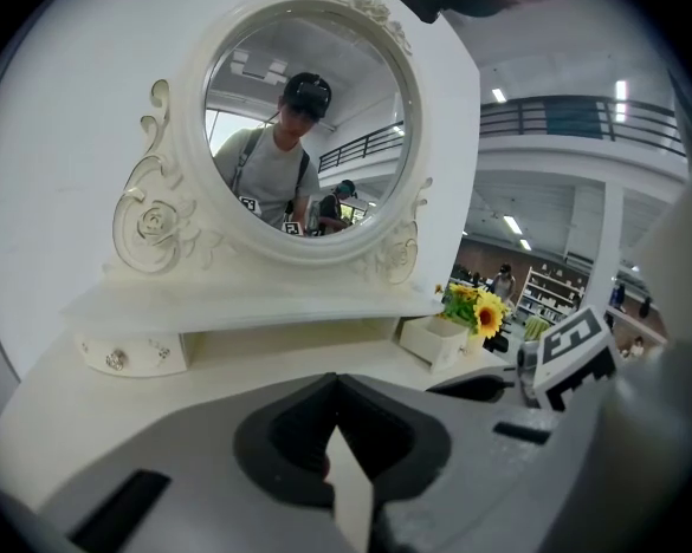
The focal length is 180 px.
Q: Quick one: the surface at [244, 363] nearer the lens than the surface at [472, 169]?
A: yes
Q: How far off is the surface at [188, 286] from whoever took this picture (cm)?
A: 23.2
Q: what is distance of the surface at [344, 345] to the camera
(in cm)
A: 34.1
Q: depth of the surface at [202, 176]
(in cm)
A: 19.5
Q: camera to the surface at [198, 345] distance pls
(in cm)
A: 22.3
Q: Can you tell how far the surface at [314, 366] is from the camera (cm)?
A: 26.3
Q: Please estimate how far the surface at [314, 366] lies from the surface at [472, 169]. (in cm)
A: 90.9
